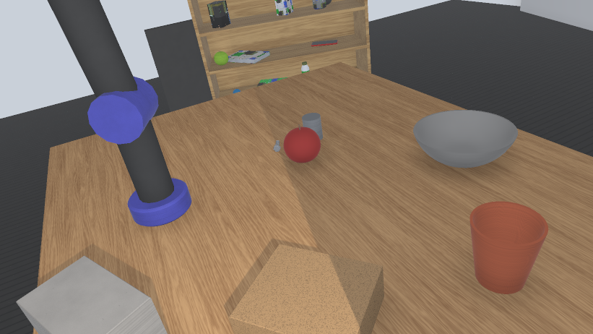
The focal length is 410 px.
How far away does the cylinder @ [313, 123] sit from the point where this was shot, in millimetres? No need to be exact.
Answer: 824mm
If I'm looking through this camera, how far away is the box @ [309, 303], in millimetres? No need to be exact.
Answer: 426mm
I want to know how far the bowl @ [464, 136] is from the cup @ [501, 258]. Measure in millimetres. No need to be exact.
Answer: 371mm
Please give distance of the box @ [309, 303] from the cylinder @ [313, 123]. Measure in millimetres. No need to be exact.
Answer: 459mm
